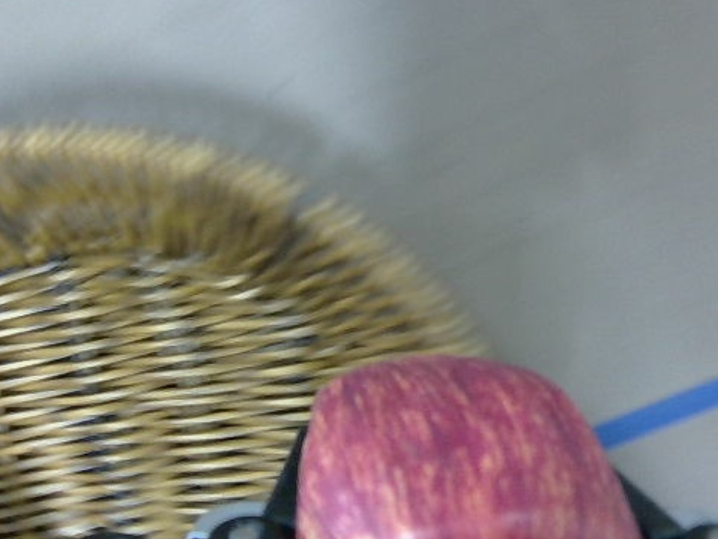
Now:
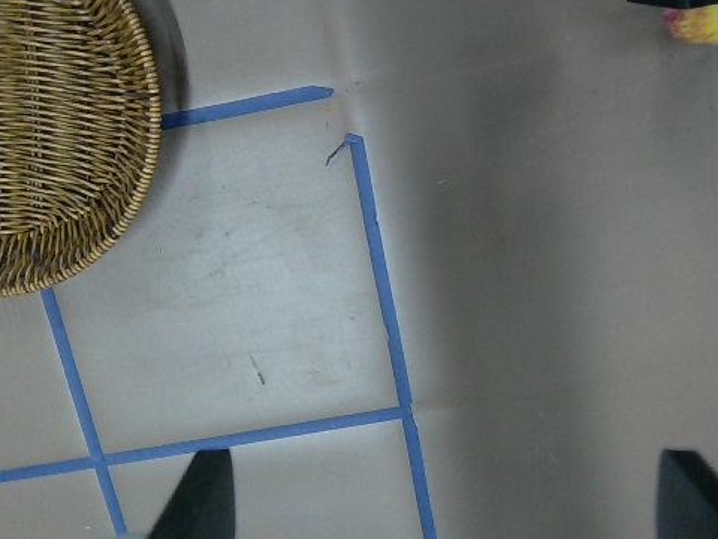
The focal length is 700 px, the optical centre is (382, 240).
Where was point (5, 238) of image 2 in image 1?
out of view
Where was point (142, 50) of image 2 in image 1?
hidden
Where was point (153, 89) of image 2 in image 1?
hidden
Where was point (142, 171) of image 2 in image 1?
out of view
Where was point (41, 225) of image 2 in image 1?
out of view
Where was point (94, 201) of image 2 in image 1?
out of view
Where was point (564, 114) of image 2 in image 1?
out of view
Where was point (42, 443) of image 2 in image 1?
out of view
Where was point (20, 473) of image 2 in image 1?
out of view
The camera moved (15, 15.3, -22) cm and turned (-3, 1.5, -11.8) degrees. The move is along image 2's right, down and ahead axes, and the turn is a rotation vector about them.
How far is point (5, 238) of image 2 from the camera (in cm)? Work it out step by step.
Match in image 1: out of view, so can't triangulate
Depth ≈ 48.2 cm
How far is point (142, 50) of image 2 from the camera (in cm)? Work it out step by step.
Match in image 1: hidden, so can't triangulate
Depth ≈ 41.8 cm
